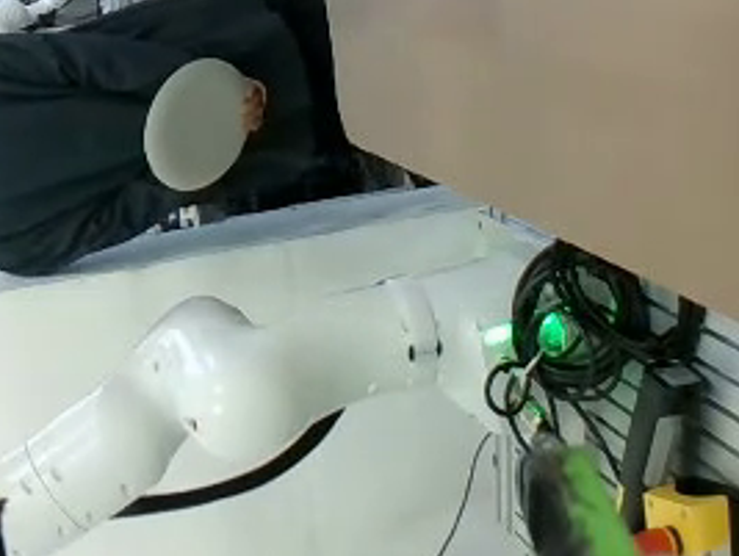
Operator: What is the distance between the camera and the surface at (491, 408)?
Robot: 0.935 m, roughly.
Operator: Taking the surface at (101, 424) as the closer one, how much farther is the surface at (53, 297)?
Robot: 0.873 m farther.
Operator: Find the depth of the surface at (161, 330).
Robot: Somewhere near 0.911 m.
Operator: Can you estimate how far the surface at (101, 424) is from the surface at (267, 244)?
Robot: About 0.998 m apart.
Operator: Which of these is closer to the viewer: the surface at (267, 244) or the surface at (347, 29)?
Robot: The surface at (347, 29).
Operator: If you measured straight from the surface at (347, 29) to the surface at (521, 405) with a ruler, what would you get?
Robot: roughly 0.431 m
Operator: Along the viewing direction, how far away is the surface at (521, 405)?
Robot: That's 0.933 m.
Operator: Distance between the surface at (491, 408) and the surface at (161, 330) please
Robot: My estimate is 0.315 m.
